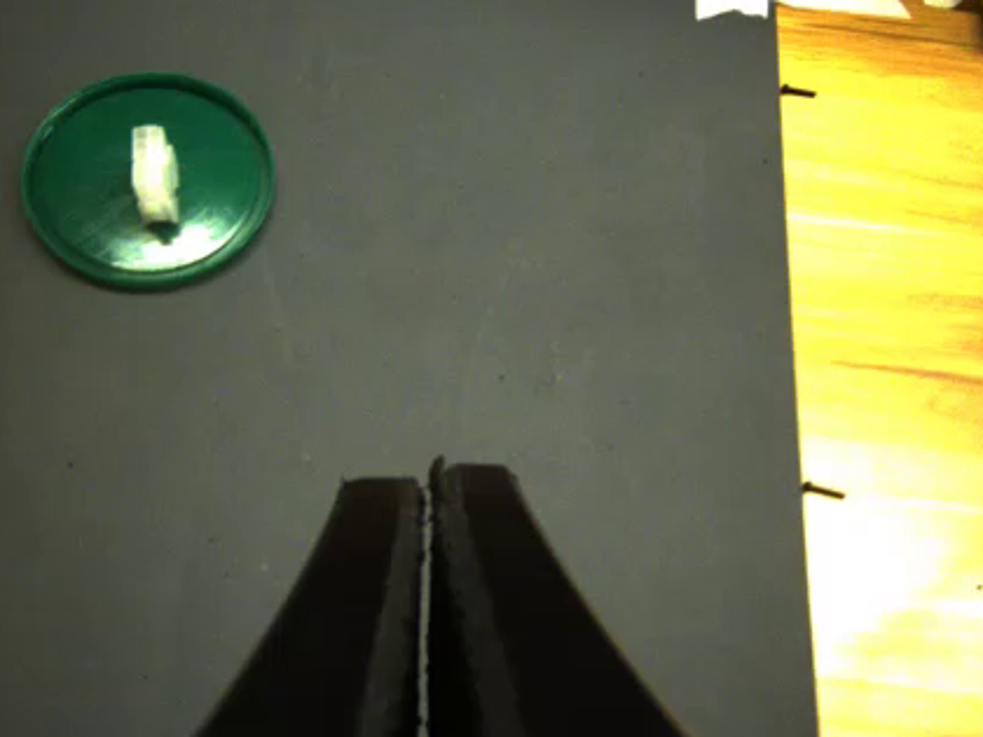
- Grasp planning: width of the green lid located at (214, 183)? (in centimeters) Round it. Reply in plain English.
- The real width of the green lid located at (214, 183) is roughly 7 centimeters.
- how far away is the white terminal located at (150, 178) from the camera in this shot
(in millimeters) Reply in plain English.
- The estimated depth of the white terminal located at (150, 178) from the camera is 375 millimeters.
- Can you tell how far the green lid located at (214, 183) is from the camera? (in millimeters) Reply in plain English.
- The camera is separated from the green lid located at (214, 183) by 401 millimeters.
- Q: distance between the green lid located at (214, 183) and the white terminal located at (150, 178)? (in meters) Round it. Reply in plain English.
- The actual distance between the green lid located at (214, 183) and the white terminal located at (150, 178) is close to 0.03 meters.
